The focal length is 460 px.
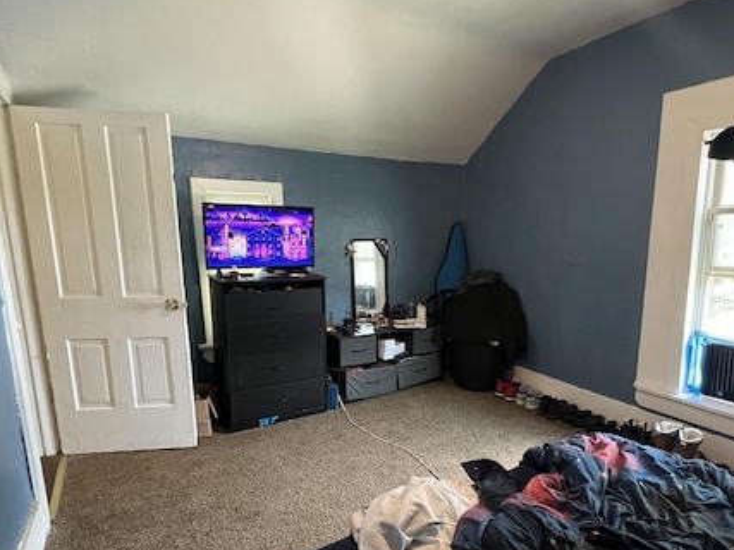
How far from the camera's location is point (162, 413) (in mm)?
2889

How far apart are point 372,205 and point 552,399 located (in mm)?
2249

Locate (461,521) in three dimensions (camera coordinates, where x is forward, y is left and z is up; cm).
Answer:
(118, -27, -69)

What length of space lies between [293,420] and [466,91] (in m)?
2.79

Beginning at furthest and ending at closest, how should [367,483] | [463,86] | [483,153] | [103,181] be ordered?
[483,153], [463,86], [103,181], [367,483]

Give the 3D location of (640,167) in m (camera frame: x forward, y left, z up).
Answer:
(2.77, -1.71, 0.66)

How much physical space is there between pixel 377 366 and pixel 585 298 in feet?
5.60

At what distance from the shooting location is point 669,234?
2.57 meters

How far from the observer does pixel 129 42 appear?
8.97 feet

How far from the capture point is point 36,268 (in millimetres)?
2757

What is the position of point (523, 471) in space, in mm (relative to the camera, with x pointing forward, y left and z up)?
(1505, -557, -698)

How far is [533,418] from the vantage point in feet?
10.4

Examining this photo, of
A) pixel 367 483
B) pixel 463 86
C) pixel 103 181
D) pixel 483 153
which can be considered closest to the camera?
pixel 367 483

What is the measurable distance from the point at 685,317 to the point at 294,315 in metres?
2.49

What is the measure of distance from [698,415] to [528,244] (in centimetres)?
174

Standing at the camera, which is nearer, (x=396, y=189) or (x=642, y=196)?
(x=642, y=196)

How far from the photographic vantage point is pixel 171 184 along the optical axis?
112 inches

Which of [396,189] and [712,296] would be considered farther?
[396,189]

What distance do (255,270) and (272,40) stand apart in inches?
59.6

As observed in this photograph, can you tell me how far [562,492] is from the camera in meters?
1.31

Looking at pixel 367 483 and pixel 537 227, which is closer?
pixel 367 483

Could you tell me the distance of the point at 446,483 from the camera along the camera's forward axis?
4.68 feet

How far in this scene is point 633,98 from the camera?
2.80 metres
